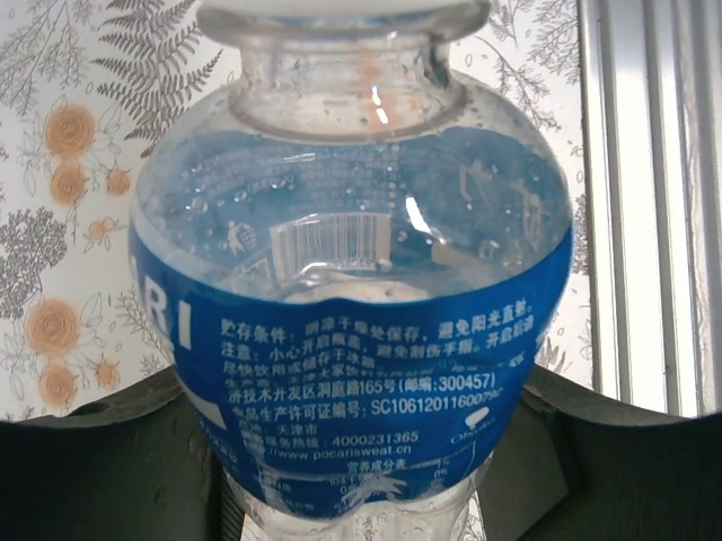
**Question:** How far off is the surface at (211, 487) from whoever took this picture? Tell me briefly.
**Answer:** Its depth is about 0.095 m.

**Question:** How far off is the surface at (122, 150) from whoever took this picture? Tell me briefly.
**Answer:** Its depth is about 0.324 m.

**Question:** How far off is the surface at (577, 380) from whoever took this picture? Tell me briefly.
**Answer:** Its depth is about 0.289 m.

**Question:** How far off is the surface at (194, 502) from whoever took this picture? Tell me briefly.
**Answer:** Its depth is about 0.086 m.

**Question:** How far off is the surface at (275, 476) from whoever took this picture? Tell me briefly.
**Answer:** Its depth is about 0.068 m.

**Question:** How far off is the surface at (56, 30) from whoever took this picture? Tell me briefly.
**Answer:** Its depth is about 0.335 m.

**Question:** Quick one: depth of the surface at (552, 77)? Tell me briefly.
**Answer:** Its depth is about 0.302 m.

